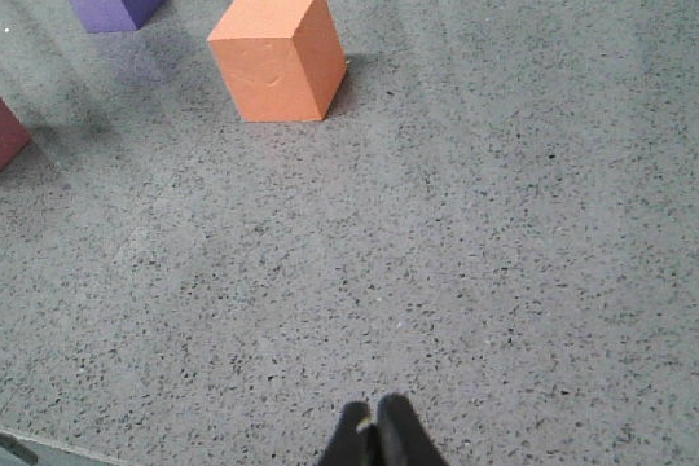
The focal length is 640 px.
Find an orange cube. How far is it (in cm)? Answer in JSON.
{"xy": [276, 45], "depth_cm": 38.4}
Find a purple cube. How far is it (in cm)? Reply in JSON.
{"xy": [109, 4], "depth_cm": 56.5}
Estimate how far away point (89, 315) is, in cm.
35.2
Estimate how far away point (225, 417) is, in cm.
29.0
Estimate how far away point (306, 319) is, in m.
0.316
